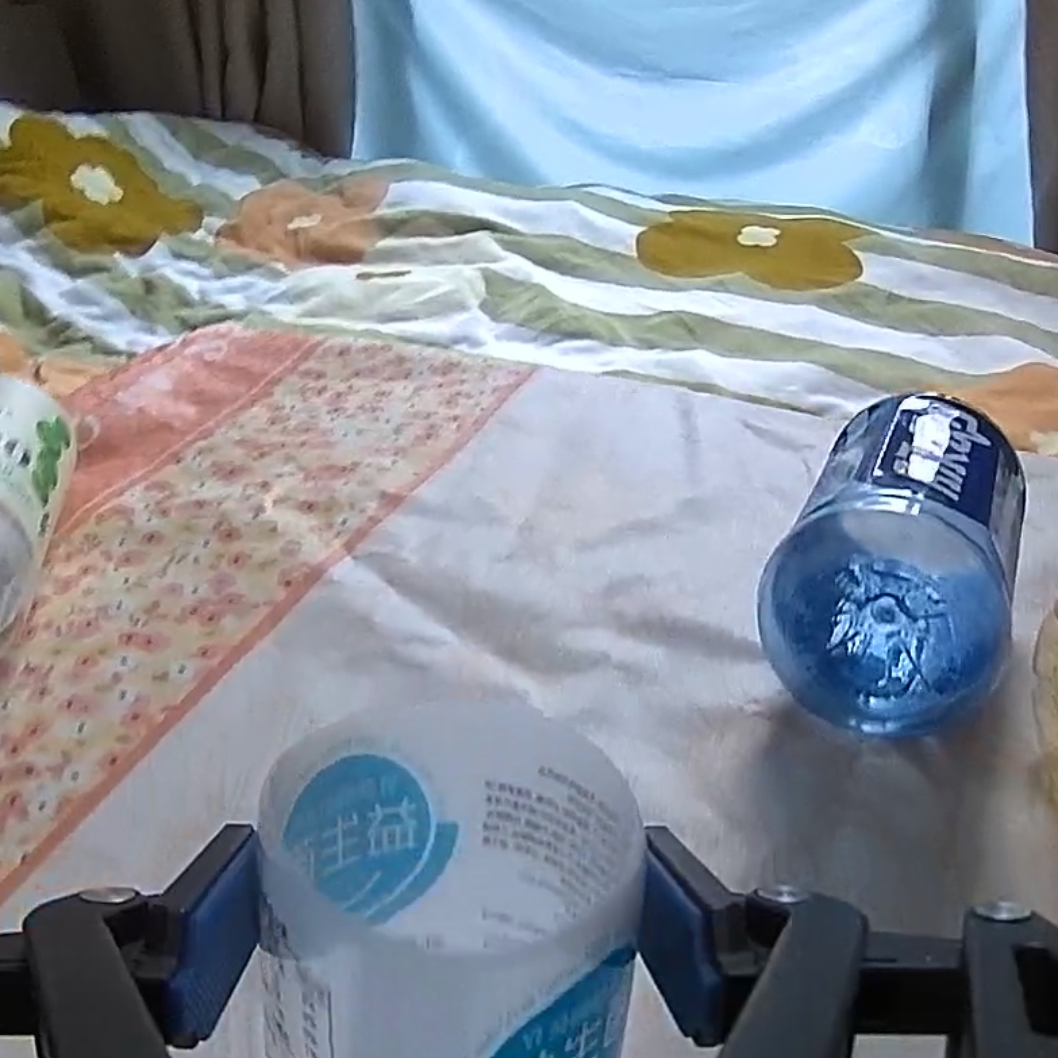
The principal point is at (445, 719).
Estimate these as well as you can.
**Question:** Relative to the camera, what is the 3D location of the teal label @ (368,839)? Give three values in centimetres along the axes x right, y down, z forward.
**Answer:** [-0.8, 2.5, 11.3]

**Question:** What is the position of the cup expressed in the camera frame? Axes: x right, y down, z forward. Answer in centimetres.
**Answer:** [0.1, 2.7, 11.0]

